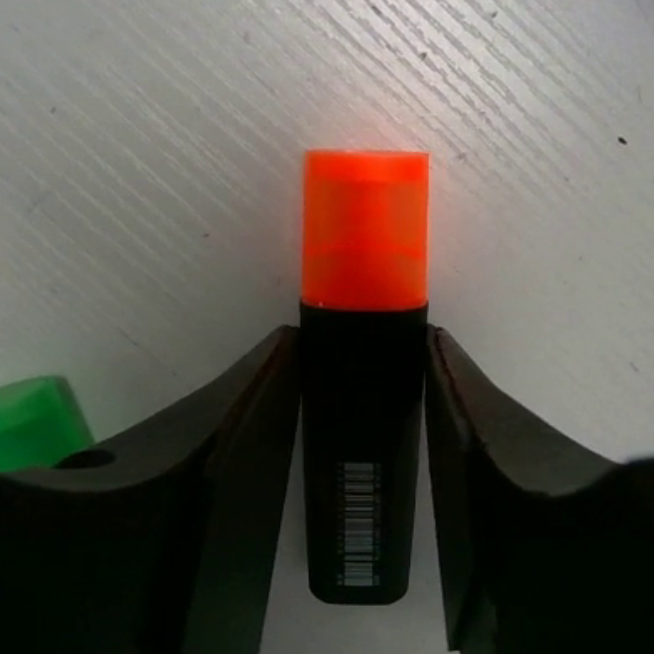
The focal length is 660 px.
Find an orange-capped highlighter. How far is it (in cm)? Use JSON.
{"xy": [364, 199], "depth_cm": 13.0}
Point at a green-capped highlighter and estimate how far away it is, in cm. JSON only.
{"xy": [24, 424], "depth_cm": 13.7}
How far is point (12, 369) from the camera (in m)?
0.15
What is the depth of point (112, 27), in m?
0.14
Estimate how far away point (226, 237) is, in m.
0.14
